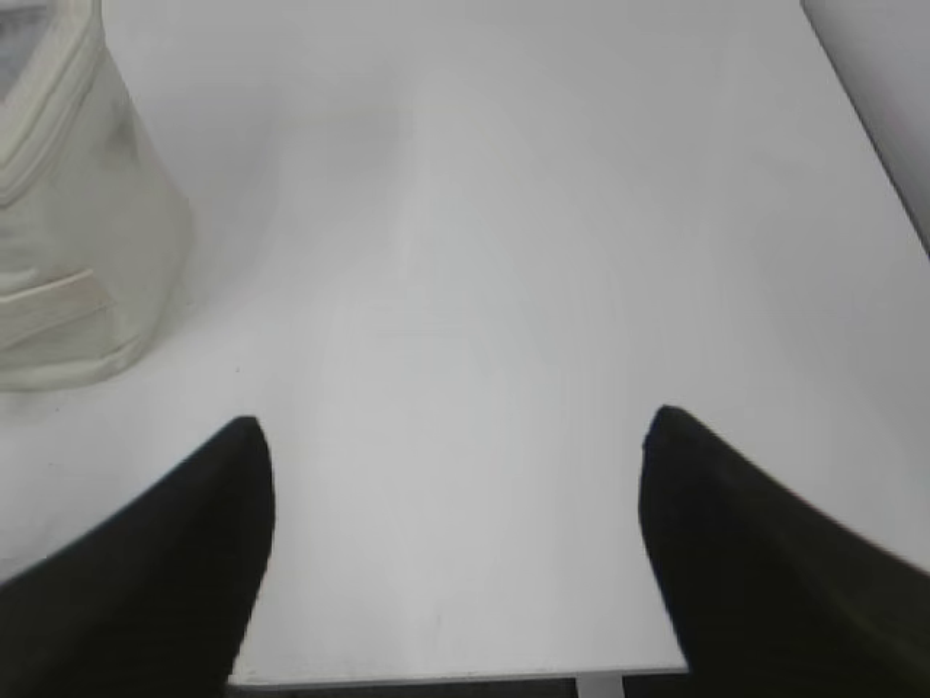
Input: For the bag at (71,247), what's the left/right correction for the gripper? (Unit: cm)
Output: That's 16.2 centimetres left.
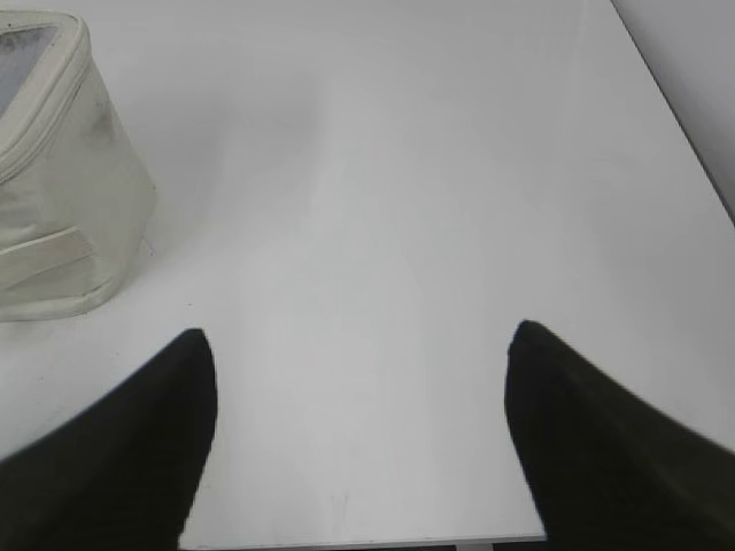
Input: For the bag at (57,195), what's the left/right correction for the gripper? (Unit: cm)
Output: That's 16.1 centimetres left.
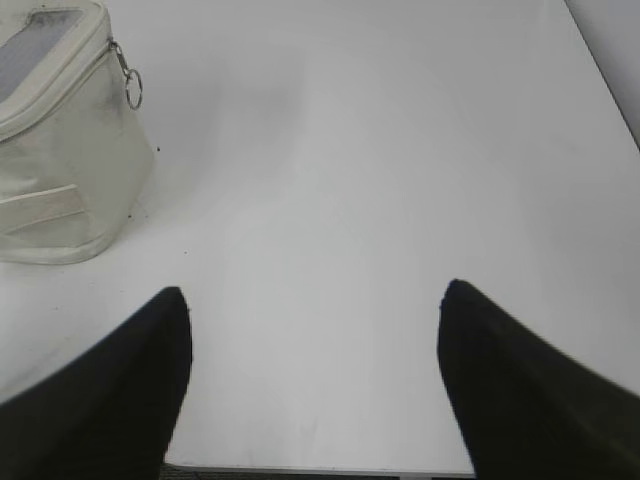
Input: For the bag at (60,170), what's the left/right correction for the gripper? (Unit: cm)
Output: That's 15.5 centimetres left.
